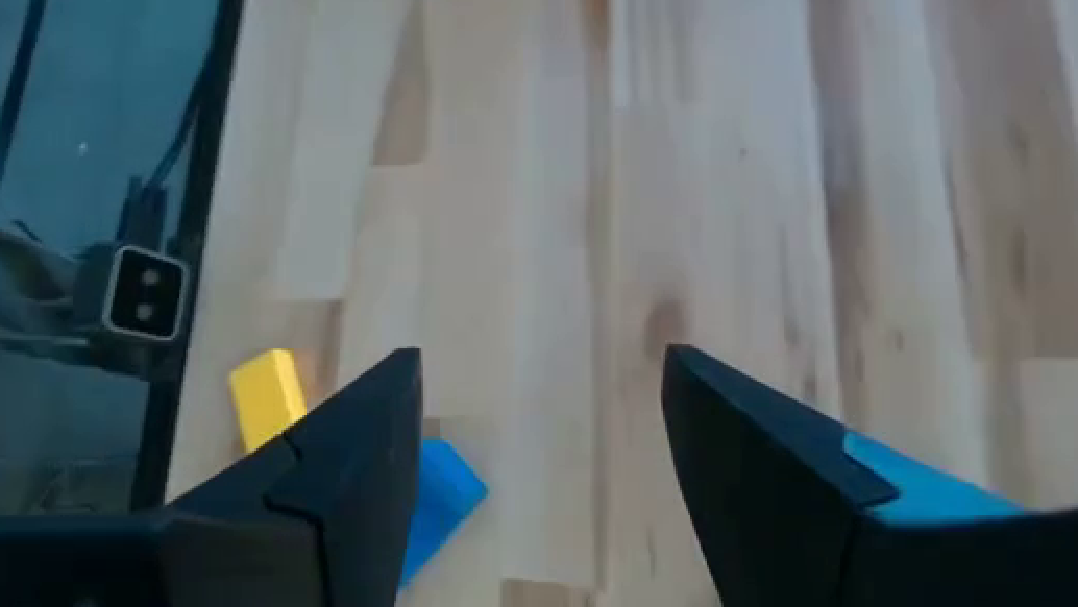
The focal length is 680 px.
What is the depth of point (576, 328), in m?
0.30
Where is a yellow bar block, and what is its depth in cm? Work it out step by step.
Location: (267, 389)
Endpoints: (237, 407), (301, 391)
Apparent size = sqrt((301 - 237)**2 + (407 - 391)**2) = 66 px
Physical size ~ 3.2 cm
Distance from the camera = focal length * physical size / apparent size = 680 * 3.2 / 66 = 33.0 cm
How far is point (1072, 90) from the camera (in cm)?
25.6
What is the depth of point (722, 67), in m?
0.30
